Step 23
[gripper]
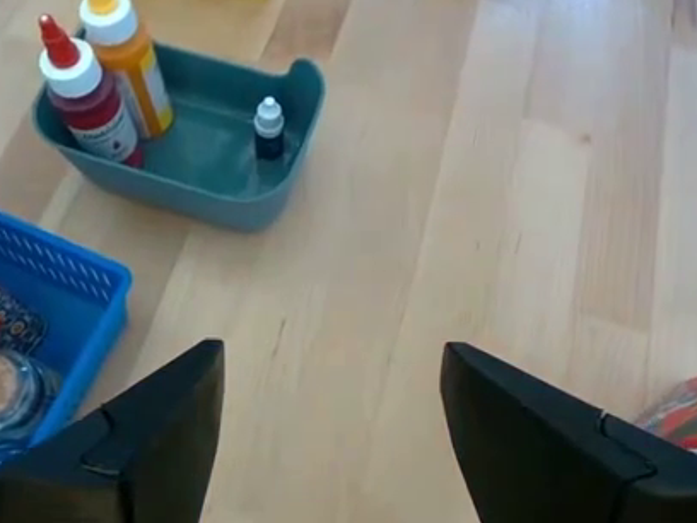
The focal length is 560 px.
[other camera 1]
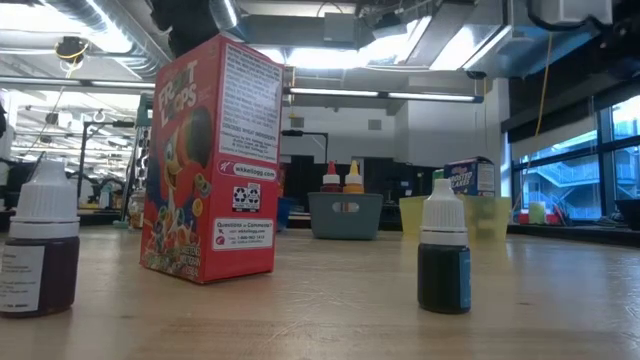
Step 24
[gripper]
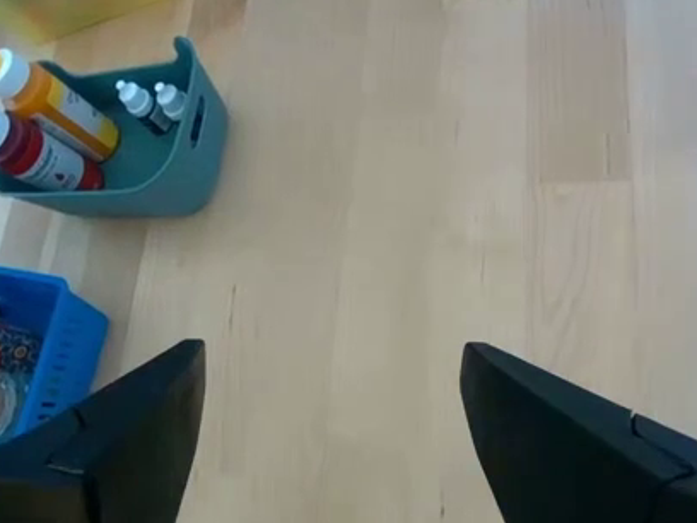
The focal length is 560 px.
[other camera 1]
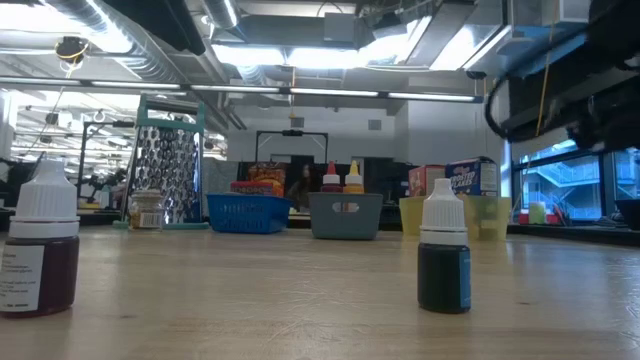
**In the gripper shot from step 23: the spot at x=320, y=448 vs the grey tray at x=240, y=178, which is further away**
the grey tray at x=240, y=178

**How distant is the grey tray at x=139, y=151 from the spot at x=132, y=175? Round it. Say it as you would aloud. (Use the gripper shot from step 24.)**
two centimetres

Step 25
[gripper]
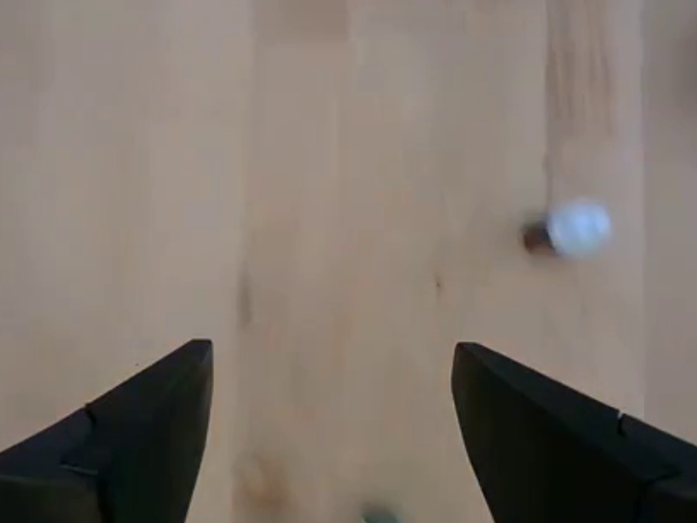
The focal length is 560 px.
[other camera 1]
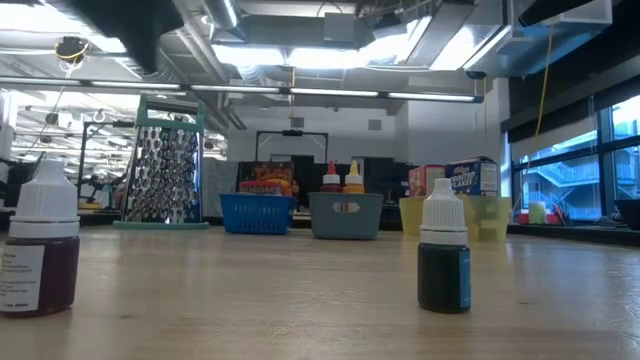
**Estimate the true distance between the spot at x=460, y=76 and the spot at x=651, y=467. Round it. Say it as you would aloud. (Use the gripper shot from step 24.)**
twenty-nine centimetres

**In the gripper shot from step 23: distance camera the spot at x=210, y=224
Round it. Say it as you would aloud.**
thirty-four centimetres

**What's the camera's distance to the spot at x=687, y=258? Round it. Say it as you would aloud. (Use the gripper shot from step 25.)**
twenty-eight centimetres

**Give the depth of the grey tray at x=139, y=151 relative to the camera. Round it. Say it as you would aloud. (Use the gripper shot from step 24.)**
thirty-eight centimetres

